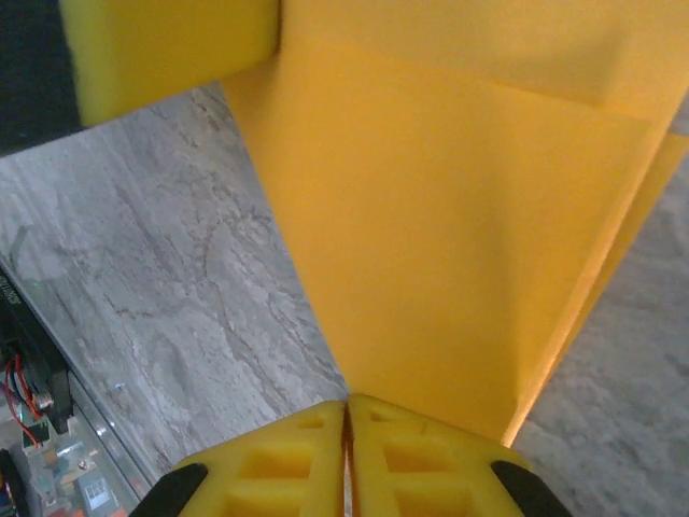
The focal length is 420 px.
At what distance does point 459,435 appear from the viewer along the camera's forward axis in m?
0.072

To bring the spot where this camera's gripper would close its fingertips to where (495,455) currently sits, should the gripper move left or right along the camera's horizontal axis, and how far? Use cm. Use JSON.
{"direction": "right", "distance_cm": 2.2}

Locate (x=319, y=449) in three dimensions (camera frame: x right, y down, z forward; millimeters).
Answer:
(-4, 31, 69)

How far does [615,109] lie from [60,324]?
29.5 cm

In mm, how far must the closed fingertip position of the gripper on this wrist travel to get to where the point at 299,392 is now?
18

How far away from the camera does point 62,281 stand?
0.747 ft

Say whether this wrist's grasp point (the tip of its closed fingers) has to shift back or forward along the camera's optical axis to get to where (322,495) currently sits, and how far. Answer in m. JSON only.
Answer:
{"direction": "back", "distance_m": 0.038}

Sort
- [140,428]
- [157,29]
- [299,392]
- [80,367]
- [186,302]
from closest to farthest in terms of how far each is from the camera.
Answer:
[157,29] < [299,392] < [186,302] < [140,428] < [80,367]

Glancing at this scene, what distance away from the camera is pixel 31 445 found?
321 mm

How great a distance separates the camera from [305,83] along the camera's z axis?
0.079 metres

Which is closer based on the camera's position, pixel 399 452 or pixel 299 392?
pixel 399 452

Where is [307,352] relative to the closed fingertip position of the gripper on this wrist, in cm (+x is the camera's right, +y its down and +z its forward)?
(-1.0, -1.3, 0.7)

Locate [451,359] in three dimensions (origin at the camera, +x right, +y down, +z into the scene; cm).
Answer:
(1.8, 1.7, 7.3)

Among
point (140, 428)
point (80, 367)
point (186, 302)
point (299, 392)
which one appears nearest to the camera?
point (299, 392)

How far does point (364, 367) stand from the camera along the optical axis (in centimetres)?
8.8

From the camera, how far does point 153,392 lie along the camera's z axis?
176mm

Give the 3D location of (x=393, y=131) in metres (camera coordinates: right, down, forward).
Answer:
(0.008, -0.021, 0.069)

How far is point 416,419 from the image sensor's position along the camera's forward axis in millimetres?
78

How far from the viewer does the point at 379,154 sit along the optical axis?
72mm

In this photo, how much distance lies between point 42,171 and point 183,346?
130 mm

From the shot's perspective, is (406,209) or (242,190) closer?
(406,209)

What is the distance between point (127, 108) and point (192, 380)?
0.358 feet

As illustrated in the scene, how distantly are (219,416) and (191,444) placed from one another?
3.5cm

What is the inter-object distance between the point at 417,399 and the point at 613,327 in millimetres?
37

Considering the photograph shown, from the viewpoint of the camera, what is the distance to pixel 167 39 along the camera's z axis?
0.207 ft

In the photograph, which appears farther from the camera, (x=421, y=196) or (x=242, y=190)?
(x=242, y=190)

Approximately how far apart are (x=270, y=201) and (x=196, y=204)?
33 mm
